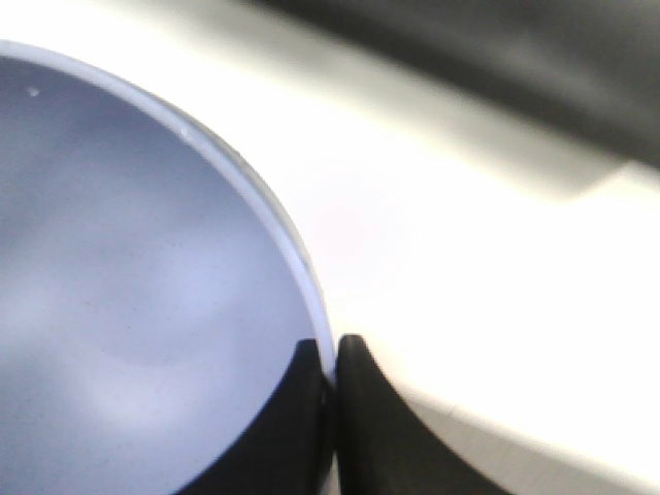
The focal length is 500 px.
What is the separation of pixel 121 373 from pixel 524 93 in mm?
246

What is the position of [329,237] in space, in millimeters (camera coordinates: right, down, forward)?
(-3, 1, 390)

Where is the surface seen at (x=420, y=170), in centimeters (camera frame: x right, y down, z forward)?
(5.8, -4.5, 34.1)

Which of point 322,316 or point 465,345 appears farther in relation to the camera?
point 465,345

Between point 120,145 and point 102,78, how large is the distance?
23 mm

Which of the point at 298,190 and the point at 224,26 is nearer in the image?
the point at 224,26

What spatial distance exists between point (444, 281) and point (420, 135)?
0.425ft

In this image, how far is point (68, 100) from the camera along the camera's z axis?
14.0 cm

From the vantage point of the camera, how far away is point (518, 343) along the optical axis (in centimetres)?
43.6

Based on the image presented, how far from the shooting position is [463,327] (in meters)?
0.432

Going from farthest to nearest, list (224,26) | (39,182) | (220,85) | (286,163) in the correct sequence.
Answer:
(286,163) > (220,85) > (224,26) > (39,182)

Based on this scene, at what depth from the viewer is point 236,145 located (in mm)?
351

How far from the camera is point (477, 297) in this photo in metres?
0.407

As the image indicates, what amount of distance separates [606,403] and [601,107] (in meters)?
0.314

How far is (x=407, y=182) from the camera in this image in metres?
0.348

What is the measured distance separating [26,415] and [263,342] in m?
0.085

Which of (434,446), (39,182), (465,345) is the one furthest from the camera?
(465,345)

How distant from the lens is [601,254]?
362 millimetres

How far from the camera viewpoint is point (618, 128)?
0.943 ft

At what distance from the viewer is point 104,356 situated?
172mm

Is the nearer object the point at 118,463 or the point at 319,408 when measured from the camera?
the point at 319,408

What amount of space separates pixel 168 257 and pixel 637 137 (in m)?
0.266

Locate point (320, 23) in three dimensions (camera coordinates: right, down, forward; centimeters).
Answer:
(-0.8, -12.0, 28.5)
